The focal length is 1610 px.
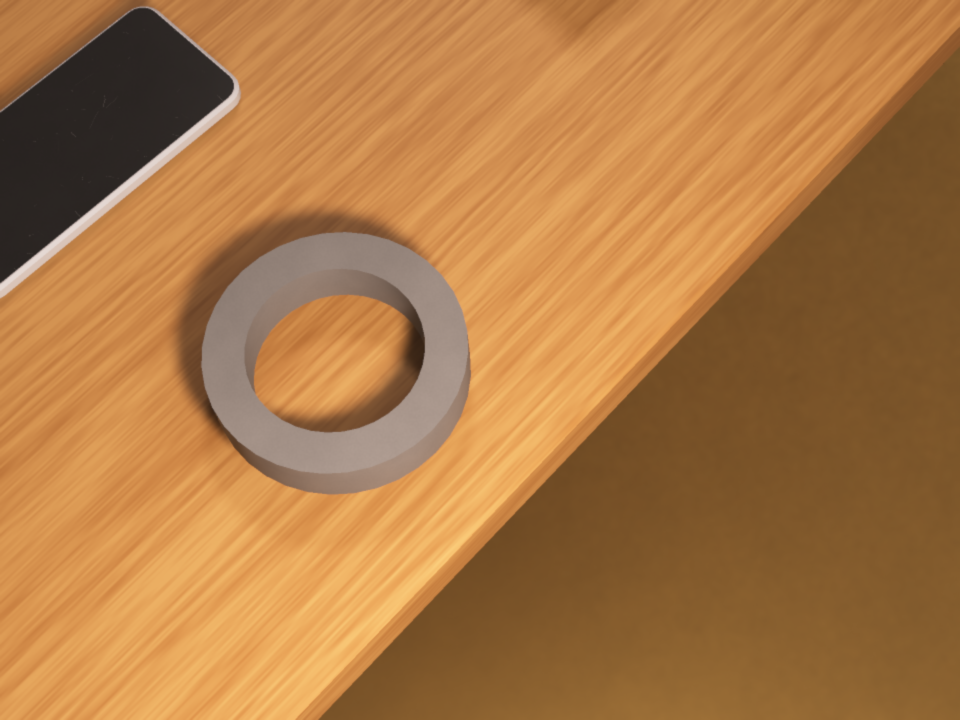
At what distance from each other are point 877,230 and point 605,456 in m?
0.392

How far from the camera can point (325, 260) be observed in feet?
2.274

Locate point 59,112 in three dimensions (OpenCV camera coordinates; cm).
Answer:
(-19.6, -11.5, 75.1)

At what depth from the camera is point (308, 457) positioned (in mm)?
654

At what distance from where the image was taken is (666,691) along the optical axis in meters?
1.523

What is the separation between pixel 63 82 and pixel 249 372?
0.598 feet

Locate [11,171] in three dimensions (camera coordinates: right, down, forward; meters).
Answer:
(-0.214, -0.086, 0.738)

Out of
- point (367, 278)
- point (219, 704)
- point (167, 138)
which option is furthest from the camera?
point (167, 138)

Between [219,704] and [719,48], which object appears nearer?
[219,704]

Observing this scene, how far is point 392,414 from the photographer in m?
0.661

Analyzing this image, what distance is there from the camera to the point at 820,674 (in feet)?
4.998

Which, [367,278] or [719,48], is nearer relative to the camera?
[367,278]

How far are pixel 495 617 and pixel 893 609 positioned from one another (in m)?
0.382

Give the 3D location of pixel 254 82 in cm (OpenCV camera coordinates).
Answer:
(-10.7, -13.1, 76.4)

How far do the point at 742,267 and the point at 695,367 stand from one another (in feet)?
3.083

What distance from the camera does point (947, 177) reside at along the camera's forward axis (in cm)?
174.9

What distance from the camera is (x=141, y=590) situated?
65.8 cm

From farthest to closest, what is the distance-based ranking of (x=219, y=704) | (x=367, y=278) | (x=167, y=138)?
1. (x=167, y=138)
2. (x=367, y=278)
3. (x=219, y=704)

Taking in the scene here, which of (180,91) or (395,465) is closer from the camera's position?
(395,465)

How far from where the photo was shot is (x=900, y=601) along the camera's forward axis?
1.550 metres

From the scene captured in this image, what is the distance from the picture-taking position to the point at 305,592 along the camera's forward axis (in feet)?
2.149

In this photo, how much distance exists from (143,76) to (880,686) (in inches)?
40.42

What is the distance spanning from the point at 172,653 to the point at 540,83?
31.0cm
